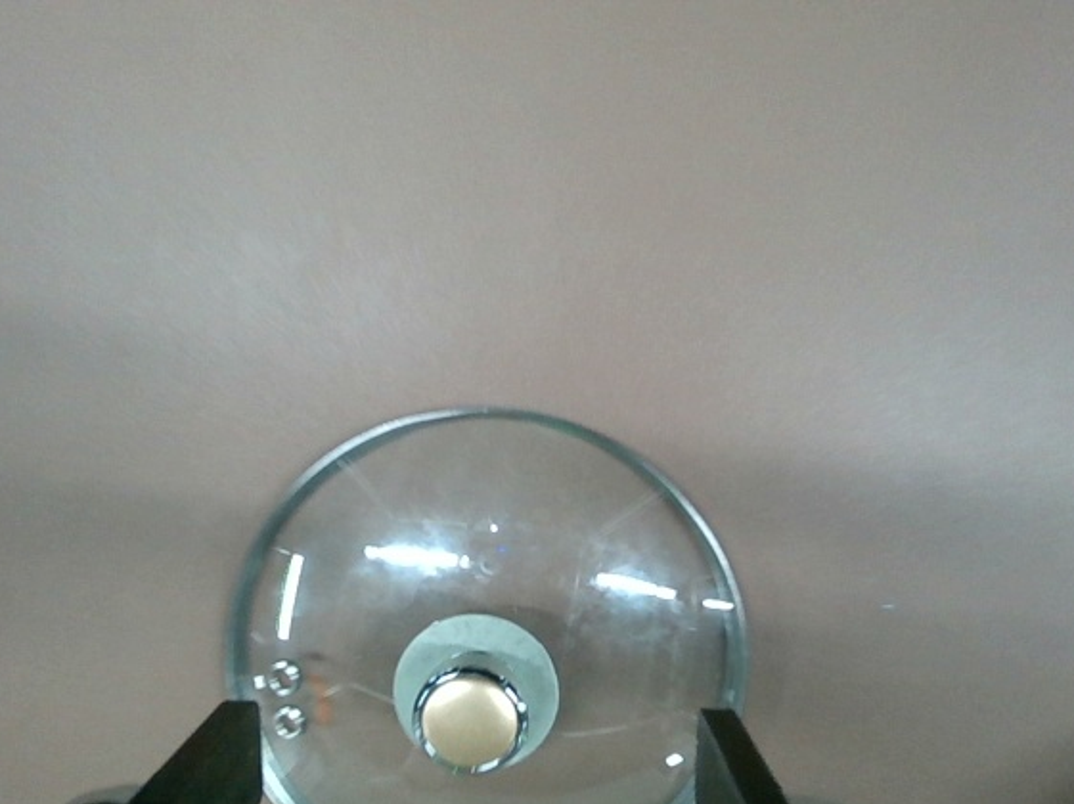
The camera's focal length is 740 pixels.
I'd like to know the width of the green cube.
I can't answer that: there isn't a green cube in the photo.
In the real world, how wide is the copper knob?
1.6 inches
